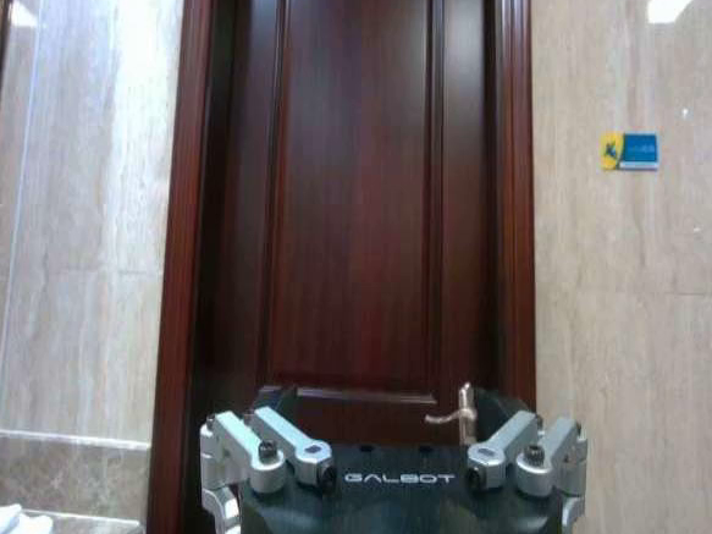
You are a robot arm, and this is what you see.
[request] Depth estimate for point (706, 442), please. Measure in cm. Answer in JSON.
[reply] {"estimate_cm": 75.9}
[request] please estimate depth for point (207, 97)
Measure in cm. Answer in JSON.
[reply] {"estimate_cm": 92.6}
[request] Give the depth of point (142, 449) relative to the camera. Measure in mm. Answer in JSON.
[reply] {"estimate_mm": 882}
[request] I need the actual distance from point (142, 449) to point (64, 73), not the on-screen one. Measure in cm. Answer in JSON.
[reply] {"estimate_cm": 69.5}
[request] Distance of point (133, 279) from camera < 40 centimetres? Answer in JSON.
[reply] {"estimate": false}
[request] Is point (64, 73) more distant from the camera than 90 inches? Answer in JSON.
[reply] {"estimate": false}
